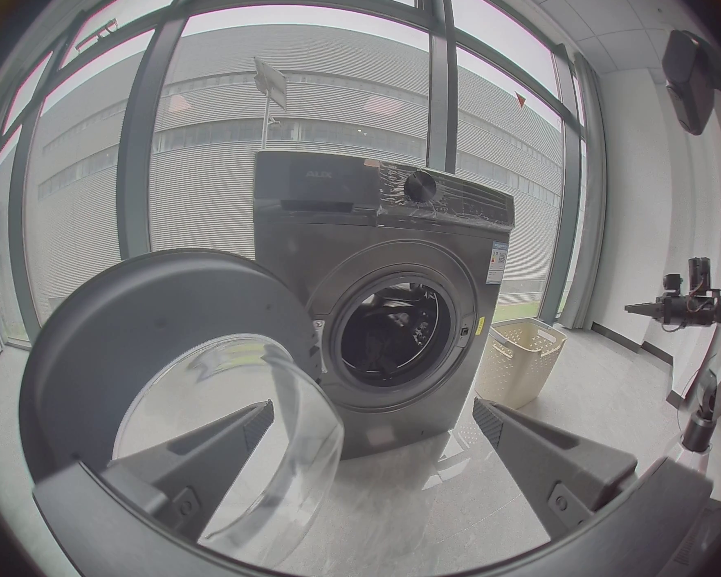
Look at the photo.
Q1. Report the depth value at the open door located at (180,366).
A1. 5.5 in

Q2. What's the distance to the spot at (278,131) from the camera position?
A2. 31.3 in

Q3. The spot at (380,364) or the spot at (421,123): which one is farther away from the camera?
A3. The spot at (421,123)

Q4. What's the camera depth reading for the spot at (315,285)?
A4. 15.0 in

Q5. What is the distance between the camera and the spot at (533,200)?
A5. 48.1 in

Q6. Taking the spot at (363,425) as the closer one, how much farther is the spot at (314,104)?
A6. 10.2 in

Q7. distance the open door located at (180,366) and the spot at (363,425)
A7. 20.9 in

